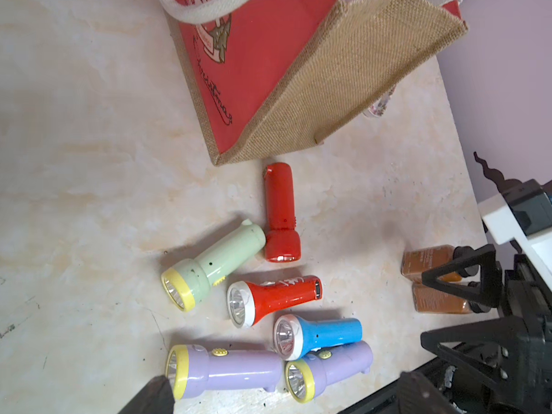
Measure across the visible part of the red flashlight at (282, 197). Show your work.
Real span ≈ 12.2 cm
Edge pixels: (282, 163), (282, 261)
Span in the image = 261 − 163 = 98 px
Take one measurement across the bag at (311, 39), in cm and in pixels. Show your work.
Real span ≈ 31.5 cm
Edge pixels: (180, 61), (459, 15)
Span in the image = √((459 − 180)² + (61 − 15)²) = 283 px
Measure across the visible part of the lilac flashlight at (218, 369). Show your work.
Real span ≈ 12.3 cm
Edge pixels: (165, 372), (282, 367)
Span in the image = √((282 − 165)² + (372 − 367)²) = 117 px
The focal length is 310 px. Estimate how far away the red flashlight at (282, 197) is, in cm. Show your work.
Distance = focal length × real span / span in the image = 310 × 12.2 / 98 = 38.6 cm
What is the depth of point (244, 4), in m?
0.260
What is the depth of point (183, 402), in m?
0.320
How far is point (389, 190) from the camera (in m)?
0.557
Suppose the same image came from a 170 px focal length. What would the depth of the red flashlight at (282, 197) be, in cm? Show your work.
Distance = focal length × real span / span in the image = 170 × 12.2 / 98 = 21.2 cm
